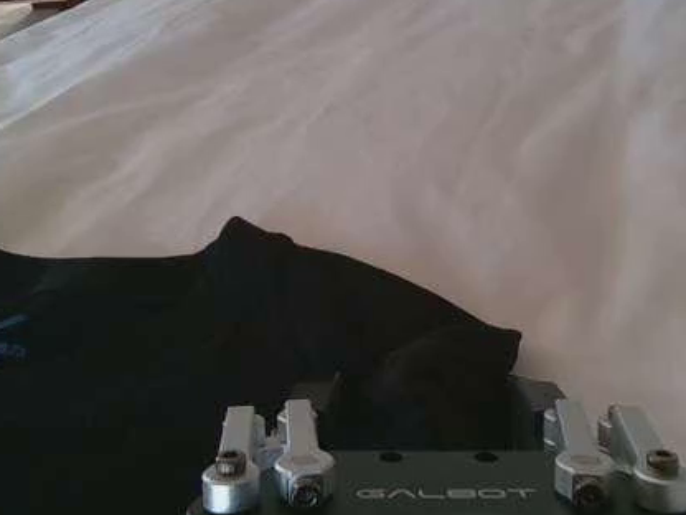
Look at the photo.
**The point at (99, 38) and the point at (553, 322): distance?
A: 92 centimetres
B: 54 centimetres
C: 155 centimetres
D: 32 centimetres**
B

**Estimate how far from the lens the point at (187, 212) is.
A: 32 centimetres
B: 17 centimetres**
A

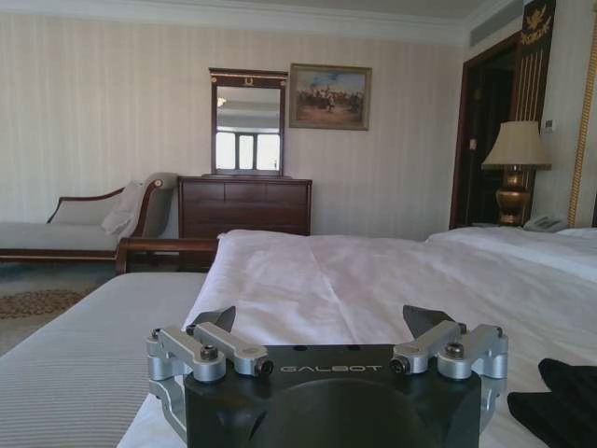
**The point at (263, 188) and the point at (59, 214): distance?
A: 193 centimetres
B: 333 centimetres
C: 576 centimetres**
A

**Estimate how far from the lens the point at (248, 136) is.
A: 176 centimetres
B: 44 centimetres
C: 88 centimetres
D: 355 centimetres**
D

